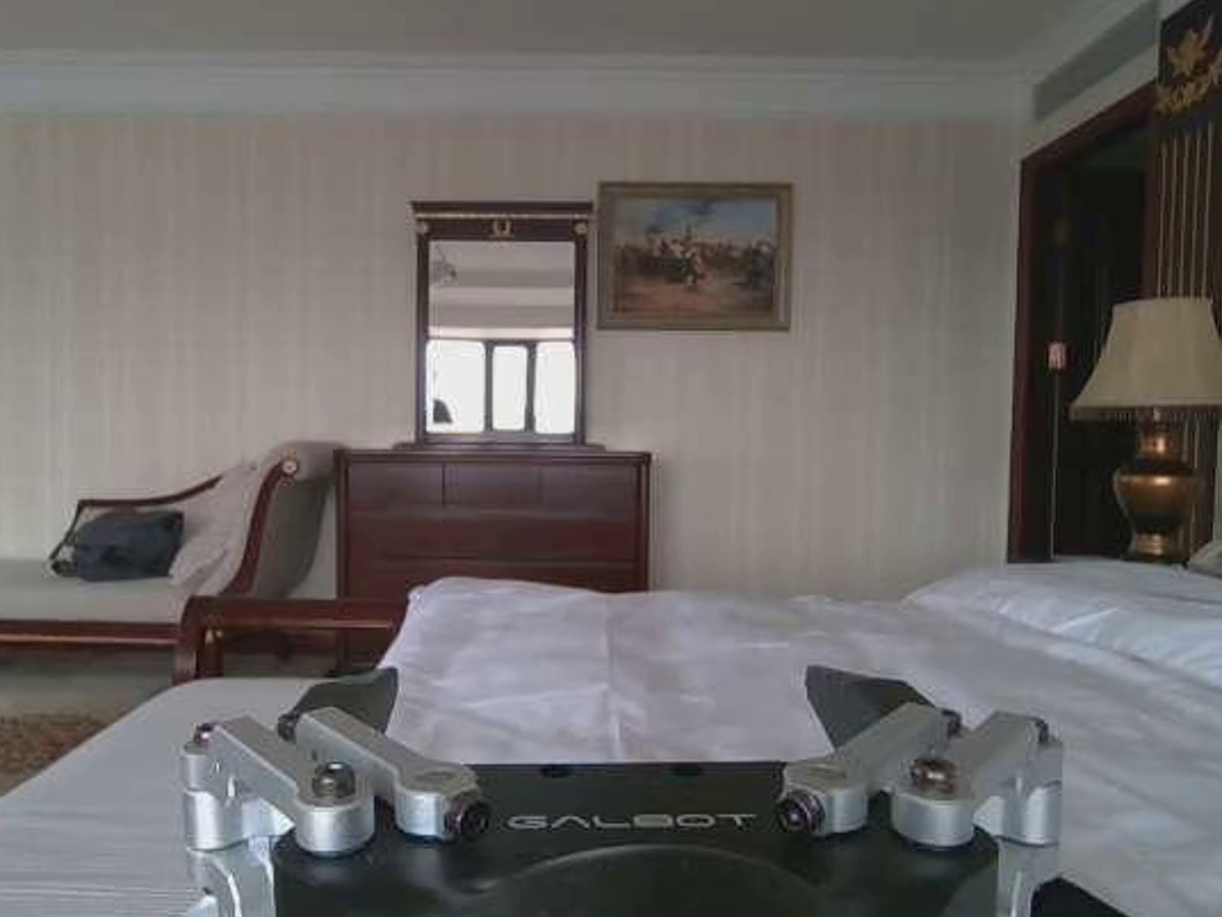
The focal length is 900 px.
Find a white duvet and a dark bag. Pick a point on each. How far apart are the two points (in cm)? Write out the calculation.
White duvet: at (1147, 667), depth ~ 117.2 cm
Dark bag: at (124, 546), depth ~ 321.6 cm
Difference in the image plane ~ 233.1 cm
Depth difference = 321.6 - 117.2 = 204.4 cm
Total distance = sqrt(difference in the image plane**2 + depth difference**2) = sqrt(233.1**2 + 204.4**2) = 310.0 cm
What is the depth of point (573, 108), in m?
3.705
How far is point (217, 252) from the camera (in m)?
3.725
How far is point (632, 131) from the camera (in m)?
3.712
